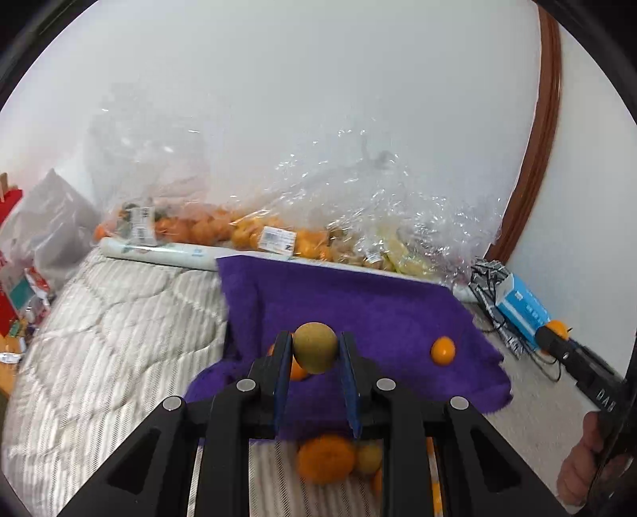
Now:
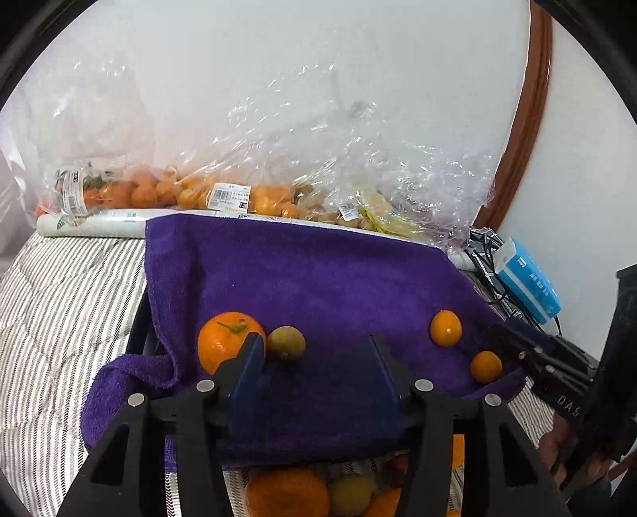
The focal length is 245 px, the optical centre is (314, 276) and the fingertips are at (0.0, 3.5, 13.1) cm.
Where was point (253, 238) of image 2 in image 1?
[300, 278]
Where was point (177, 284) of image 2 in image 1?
[247, 311]
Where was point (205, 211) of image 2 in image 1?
[261, 253]
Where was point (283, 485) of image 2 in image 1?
[327, 443]
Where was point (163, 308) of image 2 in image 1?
[238, 329]
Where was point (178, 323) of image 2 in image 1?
[251, 340]
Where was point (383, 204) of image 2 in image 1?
[401, 249]
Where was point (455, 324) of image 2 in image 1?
[450, 348]
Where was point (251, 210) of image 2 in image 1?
[296, 253]
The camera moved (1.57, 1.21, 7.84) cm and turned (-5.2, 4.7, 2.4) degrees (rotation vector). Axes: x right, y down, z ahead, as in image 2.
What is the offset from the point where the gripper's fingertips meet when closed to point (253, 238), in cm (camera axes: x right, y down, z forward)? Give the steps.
Match in image 1: (300, 278)
Lens distortion: too large to triangulate
Depth ≈ 23.4 cm
Right of the camera ≈ -6.1 cm
Down from the camera ≈ -3.7 cm
Offset = (right, down, depth) − fingertips = (-6.1, -3.7, 23.4) − (0.0, 3.5, 13.1) = (-6.1, -7.2, 10.3) cm
Would closing now pinch that exact spot? no
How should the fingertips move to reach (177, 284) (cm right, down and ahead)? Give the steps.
Match in image 1: (247, 311)
Lens distortion: too large to triangulate
Depth ≈ 15.9 cm
Right of the camera ≈ -10.0 cm
Down from the camera ≈ 0.6 cm
Offset = (right, down, depth) − fingertips = (-10.0, 0.6, 15.9) − (0.0, 3.5, 13.1) = (-10.0, -2.9, 2.8) cm
Would closing now pinch that exact spot? no
